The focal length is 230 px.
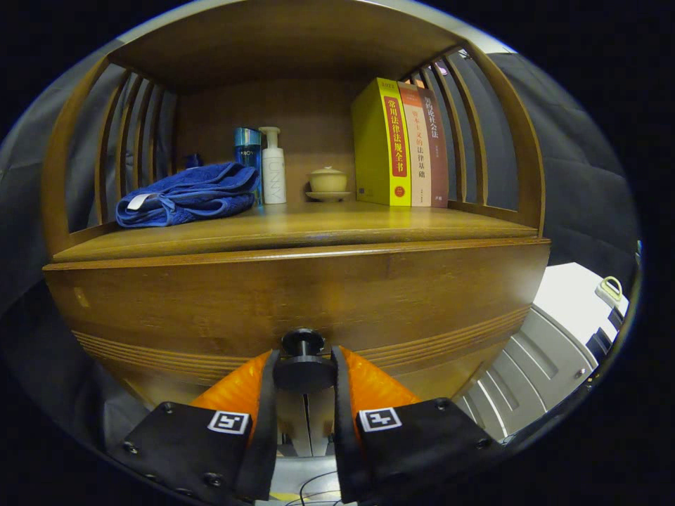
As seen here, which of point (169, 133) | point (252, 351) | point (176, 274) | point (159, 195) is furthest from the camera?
point (169, 133)

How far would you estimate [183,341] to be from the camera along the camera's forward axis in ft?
0.426

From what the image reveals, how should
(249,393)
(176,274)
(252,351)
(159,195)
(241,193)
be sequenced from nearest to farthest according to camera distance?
(249,393), (176,274), (252,351), (159,195), (241,193)

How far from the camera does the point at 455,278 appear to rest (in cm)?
16.1

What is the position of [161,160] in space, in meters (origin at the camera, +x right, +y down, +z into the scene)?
(-0.386, -0.252, 0.367)

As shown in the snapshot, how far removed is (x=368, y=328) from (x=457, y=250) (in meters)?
0.092

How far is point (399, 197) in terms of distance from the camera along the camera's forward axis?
0.379 m

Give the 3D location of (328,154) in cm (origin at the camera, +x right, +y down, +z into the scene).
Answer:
(-1.4, -27.0, 50.3)

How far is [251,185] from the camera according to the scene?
34.1 cm

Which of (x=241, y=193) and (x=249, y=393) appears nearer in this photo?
(x=249, y=393)

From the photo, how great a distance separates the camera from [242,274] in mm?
127

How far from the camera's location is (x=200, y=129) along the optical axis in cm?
41.9

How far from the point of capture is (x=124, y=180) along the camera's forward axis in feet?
0.815

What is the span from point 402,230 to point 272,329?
4.81 inches

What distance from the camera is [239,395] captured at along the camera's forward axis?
8.0cm

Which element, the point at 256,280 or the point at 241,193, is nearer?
the point at 256,280

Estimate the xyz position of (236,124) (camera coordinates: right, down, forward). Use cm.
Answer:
(-22.9, -36.3, 43.7)

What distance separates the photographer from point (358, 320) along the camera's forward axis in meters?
0.151

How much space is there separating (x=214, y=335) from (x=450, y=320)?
0.609ft

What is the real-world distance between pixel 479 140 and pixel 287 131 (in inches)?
16.28

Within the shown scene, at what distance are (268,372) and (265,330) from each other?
40 mm

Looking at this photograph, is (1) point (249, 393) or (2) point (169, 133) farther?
(2) point (169, 133)

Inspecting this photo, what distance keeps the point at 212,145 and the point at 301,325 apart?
53.9 centimetres
